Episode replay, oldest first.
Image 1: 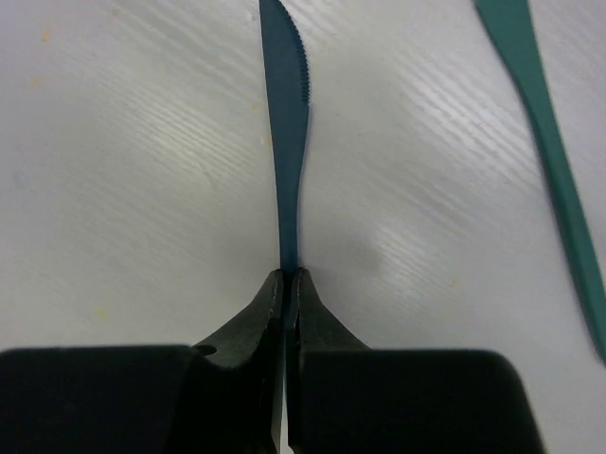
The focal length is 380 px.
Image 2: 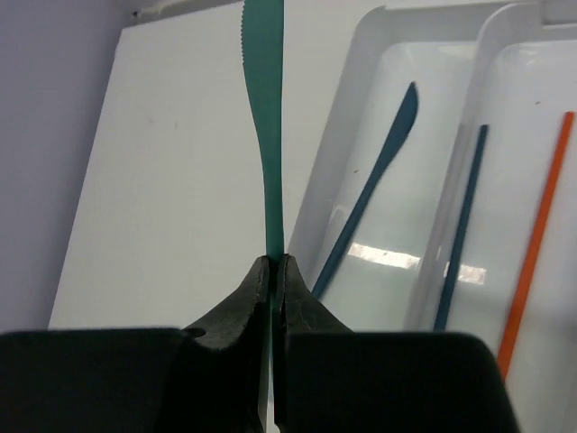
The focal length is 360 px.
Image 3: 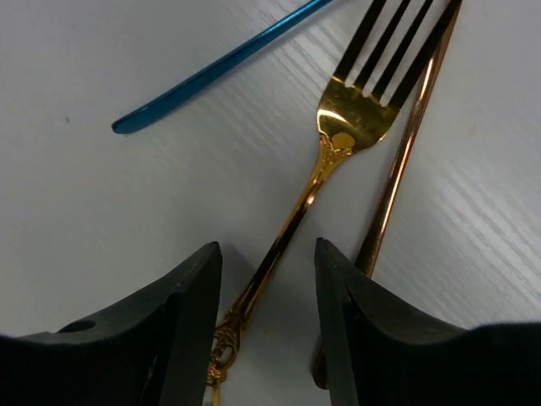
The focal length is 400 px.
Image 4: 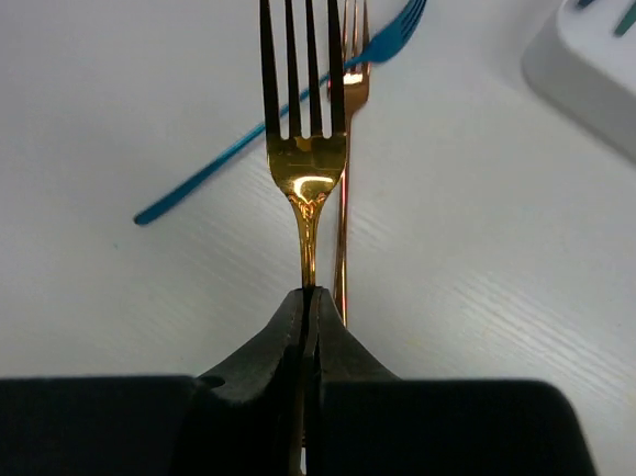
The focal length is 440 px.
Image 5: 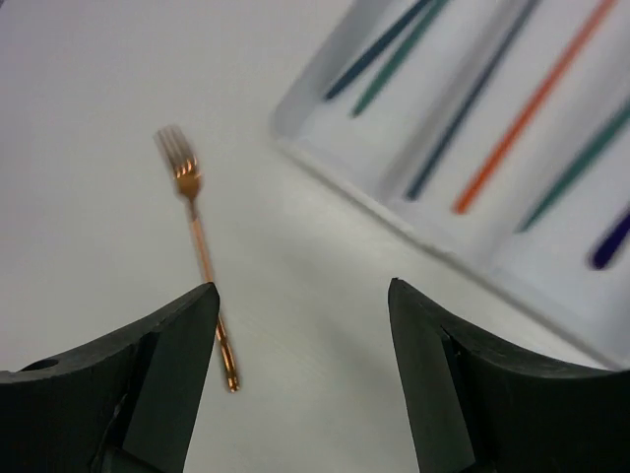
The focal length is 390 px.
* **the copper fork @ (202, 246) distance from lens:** 299mm
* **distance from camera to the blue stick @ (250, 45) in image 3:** 143mm
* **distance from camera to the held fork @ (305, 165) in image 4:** 153mm
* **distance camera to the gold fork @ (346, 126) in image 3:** 141mm
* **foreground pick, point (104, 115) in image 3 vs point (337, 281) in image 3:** point (337, 281) in image 3
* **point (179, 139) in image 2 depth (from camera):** 399mm
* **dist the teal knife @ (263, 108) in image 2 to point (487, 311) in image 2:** 168mm
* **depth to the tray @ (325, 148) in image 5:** 282mm
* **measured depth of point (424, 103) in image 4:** 257mm
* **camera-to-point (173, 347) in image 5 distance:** 102mm
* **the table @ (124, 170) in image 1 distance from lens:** 140mm
